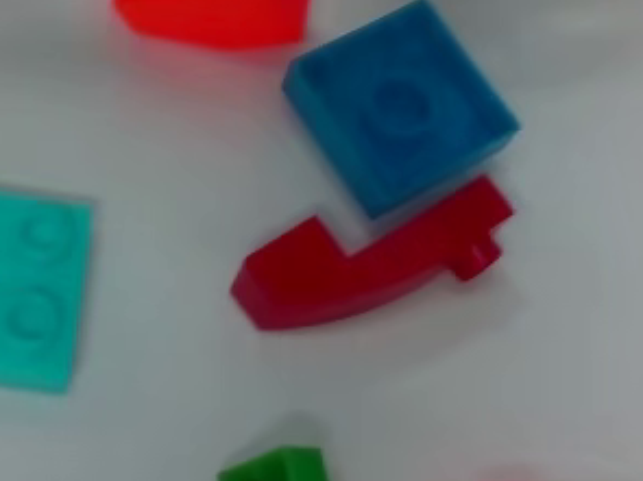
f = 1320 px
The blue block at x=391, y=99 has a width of 3.3 centimetres.
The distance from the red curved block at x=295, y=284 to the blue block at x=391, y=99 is 4.4 centimetres.
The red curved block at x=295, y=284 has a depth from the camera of 22.6 centimetres.
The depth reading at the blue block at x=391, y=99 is 24.6 centimetres.
